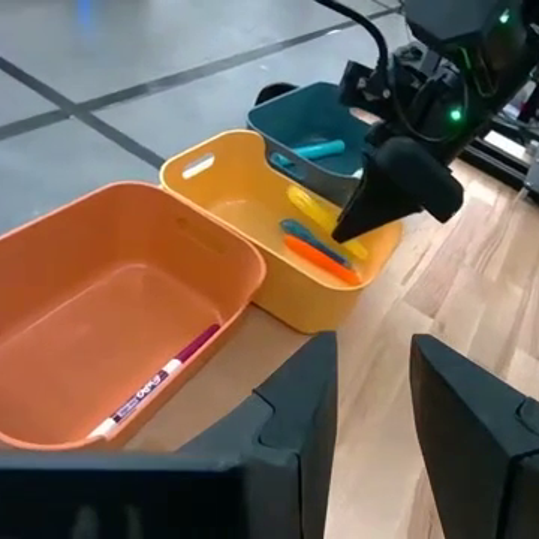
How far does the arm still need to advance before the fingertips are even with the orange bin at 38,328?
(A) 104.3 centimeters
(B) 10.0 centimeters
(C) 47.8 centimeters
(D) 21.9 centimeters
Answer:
D
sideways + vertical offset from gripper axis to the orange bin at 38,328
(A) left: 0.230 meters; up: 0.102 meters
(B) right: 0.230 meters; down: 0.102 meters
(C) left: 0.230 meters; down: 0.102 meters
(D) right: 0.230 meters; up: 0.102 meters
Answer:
C
